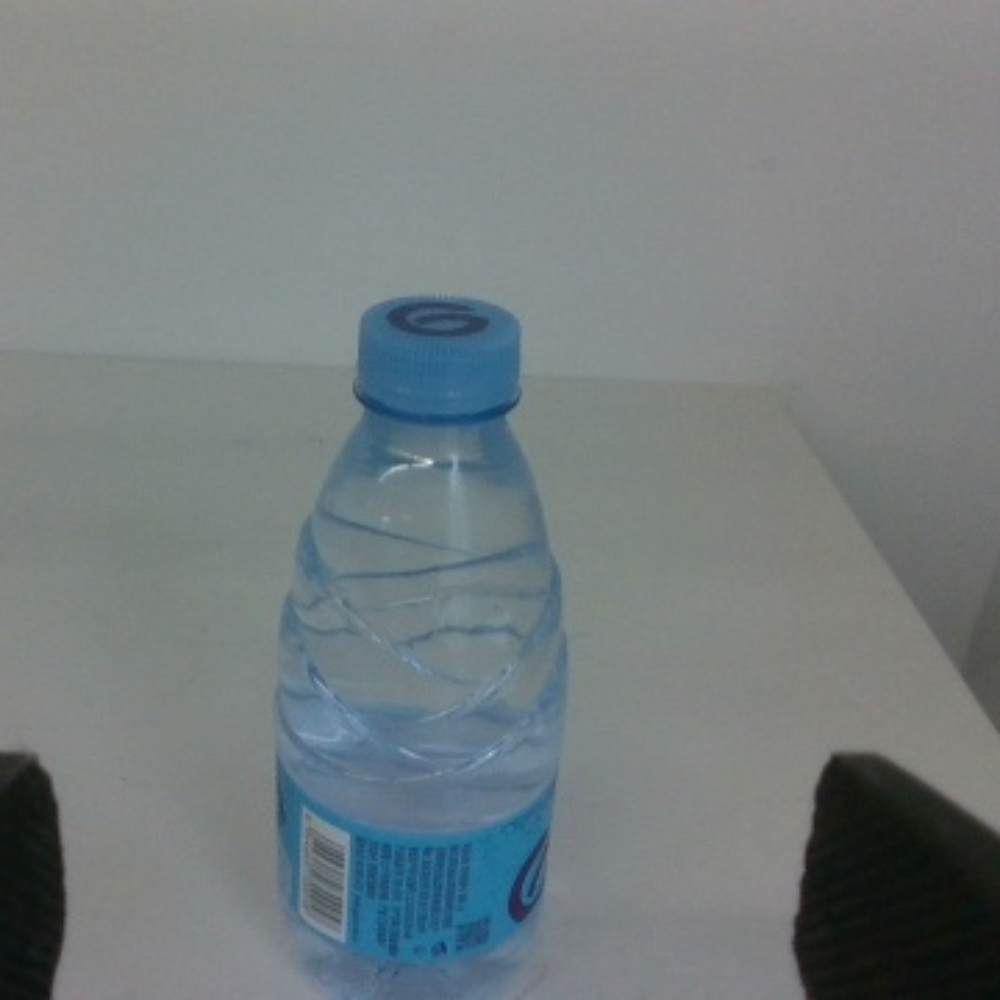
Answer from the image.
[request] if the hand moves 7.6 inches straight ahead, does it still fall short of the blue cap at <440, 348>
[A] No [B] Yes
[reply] [A]
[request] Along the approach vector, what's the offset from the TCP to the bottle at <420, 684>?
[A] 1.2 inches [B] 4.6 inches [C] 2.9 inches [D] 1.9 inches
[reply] [B]
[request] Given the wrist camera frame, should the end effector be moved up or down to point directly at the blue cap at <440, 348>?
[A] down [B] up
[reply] [B]
